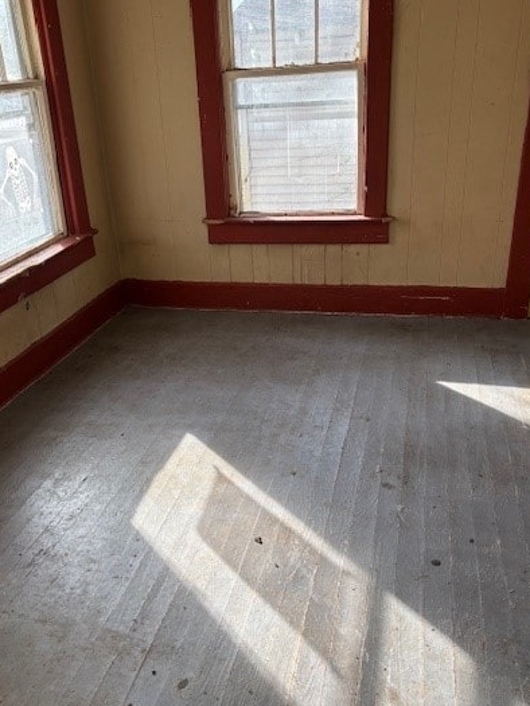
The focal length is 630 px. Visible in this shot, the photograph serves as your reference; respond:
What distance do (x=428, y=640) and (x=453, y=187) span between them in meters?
2.69

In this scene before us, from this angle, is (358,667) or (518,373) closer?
(358,667)

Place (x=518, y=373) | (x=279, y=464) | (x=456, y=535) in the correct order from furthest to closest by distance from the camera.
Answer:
(x=518, y=373) > (x=279, y=464) > (x=456, y=535)

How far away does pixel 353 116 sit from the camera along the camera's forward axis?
3676 mm

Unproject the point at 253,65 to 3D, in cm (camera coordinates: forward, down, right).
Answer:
(365, -168, -7)

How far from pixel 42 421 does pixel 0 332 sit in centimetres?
52

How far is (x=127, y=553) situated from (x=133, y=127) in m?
2.80

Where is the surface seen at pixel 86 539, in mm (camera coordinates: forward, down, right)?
(2290, 681, -650)

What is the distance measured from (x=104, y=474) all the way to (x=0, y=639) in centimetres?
84

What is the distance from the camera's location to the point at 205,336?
12.9 ft

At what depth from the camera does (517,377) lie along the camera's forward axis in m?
3.27

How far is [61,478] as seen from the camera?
2.64 m

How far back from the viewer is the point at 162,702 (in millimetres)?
1702

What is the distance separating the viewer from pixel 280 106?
370 centimetres

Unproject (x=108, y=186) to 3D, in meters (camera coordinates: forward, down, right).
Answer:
(4.16, -1.11, -1.05)

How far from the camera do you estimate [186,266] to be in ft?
14.0

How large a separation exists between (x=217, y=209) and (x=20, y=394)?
1669 millimetres

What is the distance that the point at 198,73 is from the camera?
3.71 meters

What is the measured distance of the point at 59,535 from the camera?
7.59ft

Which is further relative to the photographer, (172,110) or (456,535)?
(172,110)

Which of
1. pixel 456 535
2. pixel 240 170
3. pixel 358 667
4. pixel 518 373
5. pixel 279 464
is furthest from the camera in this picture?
pixel 240 170

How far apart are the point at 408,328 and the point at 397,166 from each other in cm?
98

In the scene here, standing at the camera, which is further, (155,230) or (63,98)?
(155,230)
